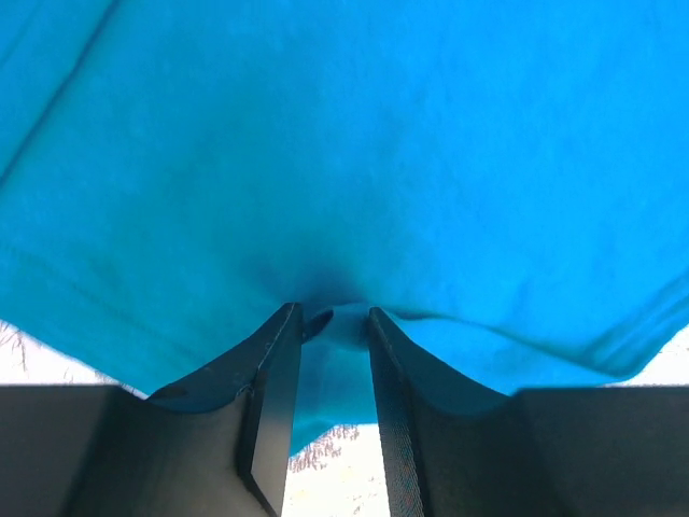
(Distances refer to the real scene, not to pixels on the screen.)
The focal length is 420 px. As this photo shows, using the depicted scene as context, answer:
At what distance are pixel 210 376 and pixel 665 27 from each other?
150 millimetres

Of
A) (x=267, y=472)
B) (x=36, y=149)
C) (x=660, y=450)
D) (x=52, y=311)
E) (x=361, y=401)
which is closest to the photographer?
(x=660, y=450)

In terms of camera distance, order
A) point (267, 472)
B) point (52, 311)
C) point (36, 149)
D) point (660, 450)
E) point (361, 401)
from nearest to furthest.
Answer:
point (660, 450) → point (267, 472) → point (36, 149) → point (52, 311) → point (361, 401)

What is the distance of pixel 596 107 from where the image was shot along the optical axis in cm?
12.7

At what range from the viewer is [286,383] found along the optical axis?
0.105 m

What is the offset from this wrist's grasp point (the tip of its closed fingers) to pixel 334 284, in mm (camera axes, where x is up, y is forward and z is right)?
(10, 3, 1)

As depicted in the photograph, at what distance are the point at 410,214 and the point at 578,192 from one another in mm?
59

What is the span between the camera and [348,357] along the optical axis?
16.7 cm

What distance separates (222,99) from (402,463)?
3.93 inches

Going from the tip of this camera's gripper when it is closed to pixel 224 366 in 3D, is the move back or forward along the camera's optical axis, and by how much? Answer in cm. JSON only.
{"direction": "back", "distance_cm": 6.1}

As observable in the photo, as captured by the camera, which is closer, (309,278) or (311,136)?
(311,136)

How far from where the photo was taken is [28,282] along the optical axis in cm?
13.8

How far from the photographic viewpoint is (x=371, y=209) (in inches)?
5.44

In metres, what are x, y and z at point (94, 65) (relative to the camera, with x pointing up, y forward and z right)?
(0.051, 0.107, -0.062)

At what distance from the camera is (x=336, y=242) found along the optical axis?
0.471 ft

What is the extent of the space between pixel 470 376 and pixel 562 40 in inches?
5.02

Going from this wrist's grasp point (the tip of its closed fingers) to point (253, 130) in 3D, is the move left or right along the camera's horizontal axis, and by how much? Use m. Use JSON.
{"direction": "left", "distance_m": 0.022}

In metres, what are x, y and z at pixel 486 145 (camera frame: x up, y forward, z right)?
(0.036, 0.131, 0.047)

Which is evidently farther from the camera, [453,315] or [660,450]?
[453,315]

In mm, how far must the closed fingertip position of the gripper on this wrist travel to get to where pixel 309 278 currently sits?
15

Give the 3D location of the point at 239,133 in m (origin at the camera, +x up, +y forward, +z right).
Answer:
(0.037, 0.121, -0.028)

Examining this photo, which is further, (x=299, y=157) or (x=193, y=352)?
(x=193, y=352)

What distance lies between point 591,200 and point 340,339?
0.102m

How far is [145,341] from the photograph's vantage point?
0.157m

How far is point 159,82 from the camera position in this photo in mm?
111

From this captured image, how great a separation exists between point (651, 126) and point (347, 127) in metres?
0.098

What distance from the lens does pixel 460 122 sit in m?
0.125
